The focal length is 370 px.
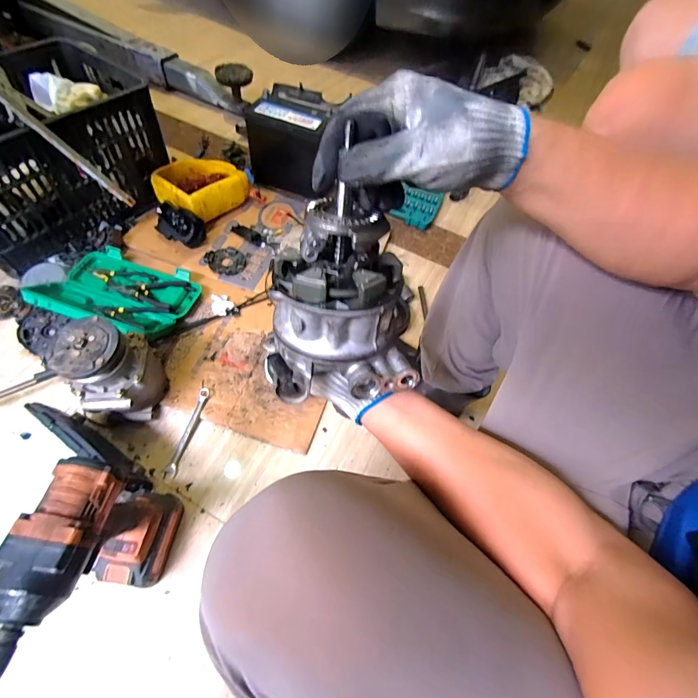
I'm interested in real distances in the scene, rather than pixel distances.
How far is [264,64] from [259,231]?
3.447 feet

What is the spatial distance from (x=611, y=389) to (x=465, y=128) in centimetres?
27.8

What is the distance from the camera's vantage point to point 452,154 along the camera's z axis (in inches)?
9.60

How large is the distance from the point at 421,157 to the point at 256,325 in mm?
663

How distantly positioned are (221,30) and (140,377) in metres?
1.89

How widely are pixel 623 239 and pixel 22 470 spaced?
805mm

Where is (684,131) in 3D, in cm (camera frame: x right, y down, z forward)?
(47.5, -30.8, 51.8)

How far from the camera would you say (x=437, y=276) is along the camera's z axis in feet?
3.30

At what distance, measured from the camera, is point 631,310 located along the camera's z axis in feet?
1.17

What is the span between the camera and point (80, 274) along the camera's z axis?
0.85 m

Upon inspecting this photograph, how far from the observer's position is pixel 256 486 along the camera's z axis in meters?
0.68

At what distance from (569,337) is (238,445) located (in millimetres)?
589

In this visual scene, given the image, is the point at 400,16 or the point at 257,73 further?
the point at 257,73

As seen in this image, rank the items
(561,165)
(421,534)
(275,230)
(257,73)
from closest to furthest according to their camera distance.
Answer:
(421,534) → (561,165) → (275,230) → (257,73)

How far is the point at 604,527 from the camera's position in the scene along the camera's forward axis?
0.27 metres

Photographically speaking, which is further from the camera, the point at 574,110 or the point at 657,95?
the point at 574,110

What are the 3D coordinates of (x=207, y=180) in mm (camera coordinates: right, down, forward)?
(-386, -459, 992)

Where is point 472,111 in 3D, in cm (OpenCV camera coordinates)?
(8.2, -15.7, 24.1)

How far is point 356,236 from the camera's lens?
0.851 feet

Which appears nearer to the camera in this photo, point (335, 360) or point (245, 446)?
point (335, 360)

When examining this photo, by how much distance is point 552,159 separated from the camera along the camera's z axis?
0.883 ft

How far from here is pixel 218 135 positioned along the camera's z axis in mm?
1281

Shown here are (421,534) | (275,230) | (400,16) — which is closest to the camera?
(421,534)
